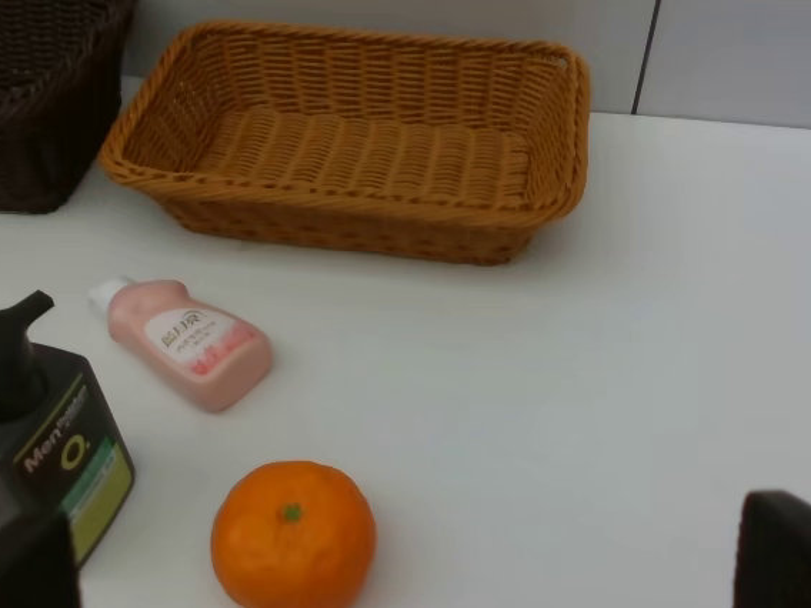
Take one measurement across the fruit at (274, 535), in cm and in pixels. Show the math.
Real size ≈ 7.0 cm
Edges: (217, 516), (369, 567)
Size in the image = sqrt((369 - 217)^2 + (567 - 516)^2) = 160 px
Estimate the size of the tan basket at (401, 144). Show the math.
Real size ≈ 29.2 cm
Edges: (115, 125), (585, 158)
Size in the image = sqrt((585 - 115)^2 + (158 - 125)^2) = 471 px
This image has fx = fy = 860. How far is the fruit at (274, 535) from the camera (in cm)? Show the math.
Distance from the camera = focal length * real size / size in the image = 860 * 7.0 / 160 = 37.6 cm
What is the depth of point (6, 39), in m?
0.683
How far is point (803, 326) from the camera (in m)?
0.500
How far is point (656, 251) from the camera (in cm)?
55.0
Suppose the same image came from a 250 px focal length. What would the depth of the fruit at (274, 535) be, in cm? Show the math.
Distance from the camera = focal length * real size / size in the image = 250 * 7.0 / 160 = 10.9 cm
